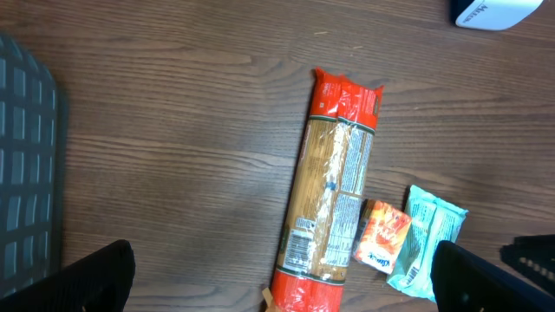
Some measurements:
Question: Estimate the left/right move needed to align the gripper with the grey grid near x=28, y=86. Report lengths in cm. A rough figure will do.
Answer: left 23

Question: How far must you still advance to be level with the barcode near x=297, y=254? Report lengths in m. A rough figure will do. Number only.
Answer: 0.16

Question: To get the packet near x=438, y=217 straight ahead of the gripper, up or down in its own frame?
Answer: down

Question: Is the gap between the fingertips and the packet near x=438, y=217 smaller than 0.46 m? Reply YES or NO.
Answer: YES.

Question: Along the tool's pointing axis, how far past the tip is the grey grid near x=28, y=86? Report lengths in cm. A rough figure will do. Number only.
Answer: 18

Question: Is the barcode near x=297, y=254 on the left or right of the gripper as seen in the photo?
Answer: right

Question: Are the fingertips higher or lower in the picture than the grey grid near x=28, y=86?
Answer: Lower.

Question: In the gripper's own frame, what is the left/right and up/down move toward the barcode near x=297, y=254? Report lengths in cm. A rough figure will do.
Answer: right 2, then down 16

